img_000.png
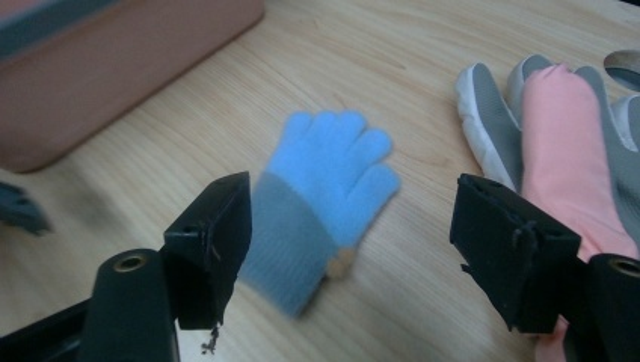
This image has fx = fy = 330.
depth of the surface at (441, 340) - 159 millimetres.
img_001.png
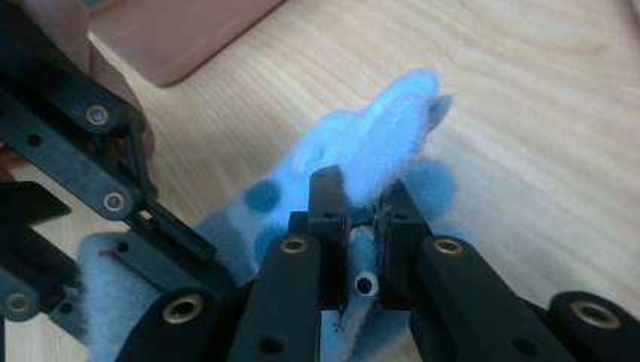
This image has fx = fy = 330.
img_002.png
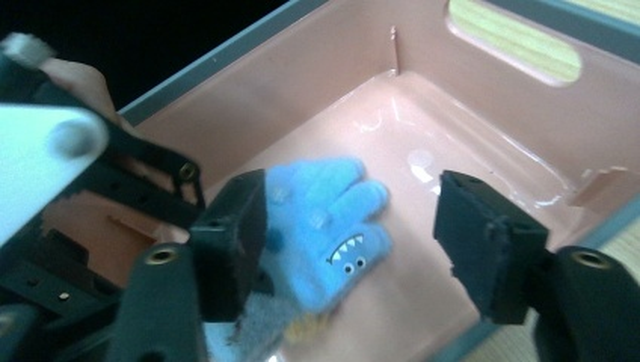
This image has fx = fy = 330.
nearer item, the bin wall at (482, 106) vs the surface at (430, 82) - The bin wall at (482, 106).
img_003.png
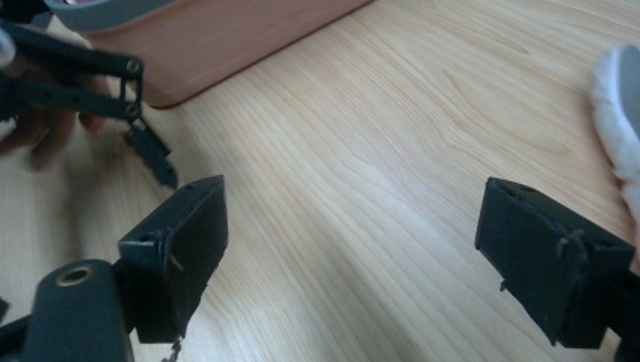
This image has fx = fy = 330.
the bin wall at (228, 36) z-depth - 246 millimetres.
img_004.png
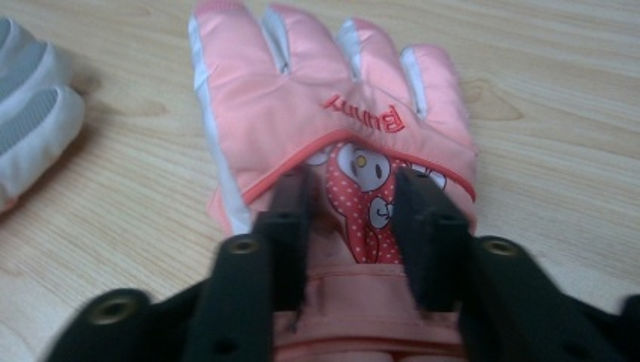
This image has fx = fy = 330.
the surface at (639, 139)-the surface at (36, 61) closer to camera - The surface at (639, 139).
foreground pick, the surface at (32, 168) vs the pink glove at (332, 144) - The pink glove at (332, 144).
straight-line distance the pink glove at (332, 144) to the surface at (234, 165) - 30 millimetres.
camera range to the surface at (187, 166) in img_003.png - 227 millimetres.
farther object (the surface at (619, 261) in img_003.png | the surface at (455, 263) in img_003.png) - The surface at (455, 263) in img_003.png.
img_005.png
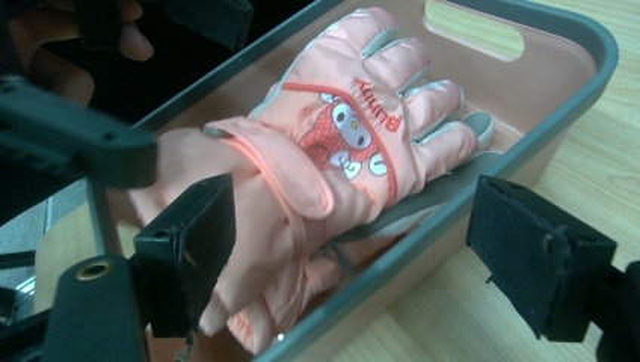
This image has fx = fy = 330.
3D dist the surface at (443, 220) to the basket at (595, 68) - 111 millimetres.
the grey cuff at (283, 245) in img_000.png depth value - 174 millimetres.
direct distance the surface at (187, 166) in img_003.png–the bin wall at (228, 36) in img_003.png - 103 millimetres.
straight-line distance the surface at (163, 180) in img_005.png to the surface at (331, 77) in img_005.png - 92 millimetres.
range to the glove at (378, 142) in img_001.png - 92 millimetres.
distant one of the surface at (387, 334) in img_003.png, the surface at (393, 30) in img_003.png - The surface at (393, 30) in img_003.png.
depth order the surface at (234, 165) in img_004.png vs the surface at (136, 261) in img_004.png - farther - The surface at (136, 261) in img_004.png.
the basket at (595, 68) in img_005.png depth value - 155 millimetres.
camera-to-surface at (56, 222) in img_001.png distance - 228 millimetres.
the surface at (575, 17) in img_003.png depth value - 256 millimetres.
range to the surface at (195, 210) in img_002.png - 112 millimetres.
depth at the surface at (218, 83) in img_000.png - 263 millimetres.
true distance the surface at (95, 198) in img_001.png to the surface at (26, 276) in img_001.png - 28 millimetres.
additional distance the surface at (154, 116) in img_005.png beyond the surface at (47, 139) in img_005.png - 149 millimetres.
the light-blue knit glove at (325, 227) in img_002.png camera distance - 186 millimetres.
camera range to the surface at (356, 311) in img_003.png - 159 millimetres.
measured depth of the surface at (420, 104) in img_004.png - 135 millimetres.
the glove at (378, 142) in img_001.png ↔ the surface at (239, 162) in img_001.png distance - 129 millimetres.
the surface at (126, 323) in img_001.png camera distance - 89 millimetres.
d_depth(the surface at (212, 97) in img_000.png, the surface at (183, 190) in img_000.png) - 43 millimetres.
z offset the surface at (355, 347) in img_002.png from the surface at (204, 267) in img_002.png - 95 millimetres.
